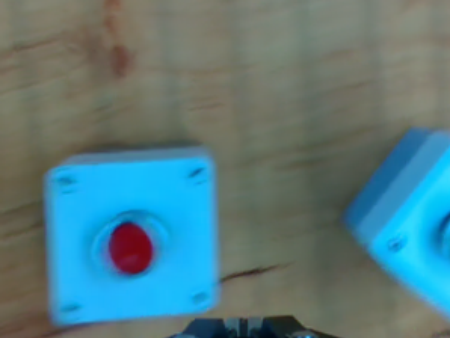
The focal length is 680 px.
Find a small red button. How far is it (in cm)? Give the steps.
Location: (130, 243)
Endpoints: (131, 224), (131, 273)
Size in the image = 273 - 224 = 49 px
Actual size ≈ 2.3 cm
Depth = focal length × actual size / size in the image = 680 × 2.3 / 49 = 31.9 cm
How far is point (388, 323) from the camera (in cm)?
42.7
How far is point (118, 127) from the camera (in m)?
0.396
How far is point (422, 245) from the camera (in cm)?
34.5
